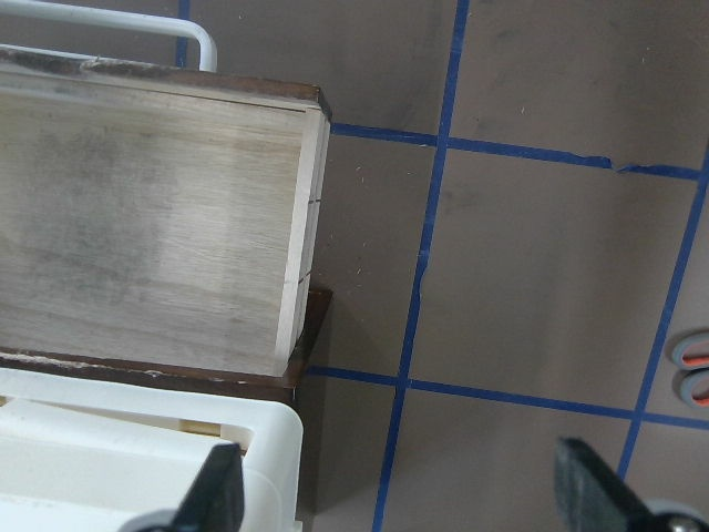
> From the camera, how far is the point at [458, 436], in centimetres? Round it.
About 53 centimetres
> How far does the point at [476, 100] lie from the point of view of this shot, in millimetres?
About 458 millimetres
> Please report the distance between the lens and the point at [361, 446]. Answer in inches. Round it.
About 21 inches
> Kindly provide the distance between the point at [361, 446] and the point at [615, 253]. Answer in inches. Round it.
About 12 inches
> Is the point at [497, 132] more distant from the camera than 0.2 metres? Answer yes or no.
Yes
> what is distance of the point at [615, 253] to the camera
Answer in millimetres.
About 480 millimetres
